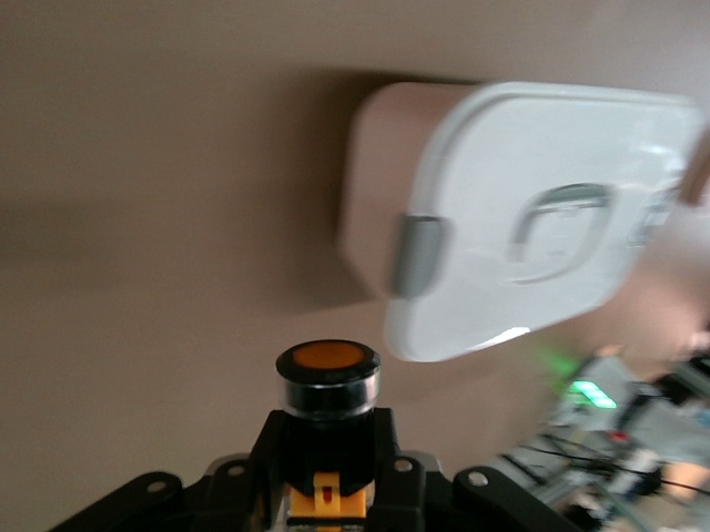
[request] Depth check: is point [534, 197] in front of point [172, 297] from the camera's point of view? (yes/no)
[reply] Yes.
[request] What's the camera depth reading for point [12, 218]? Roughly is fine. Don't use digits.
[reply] Thirty centimetres.
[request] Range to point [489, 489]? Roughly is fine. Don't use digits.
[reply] Ten centimetres.
